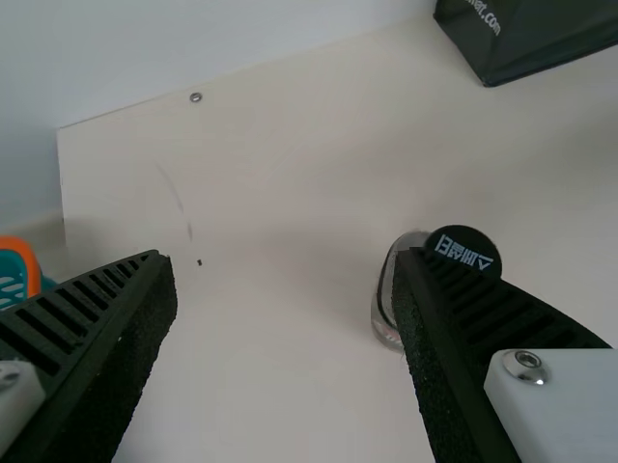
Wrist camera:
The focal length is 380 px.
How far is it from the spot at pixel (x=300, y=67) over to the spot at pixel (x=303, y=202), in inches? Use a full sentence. The estimated distance from the spot at pixel (x=303, y=202) to the spot at pixel (x=300, y=67) is 7.2 in.
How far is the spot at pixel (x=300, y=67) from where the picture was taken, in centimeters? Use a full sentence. The depth of the spot at pixel (x=300, y=67) is 45.7 cm.
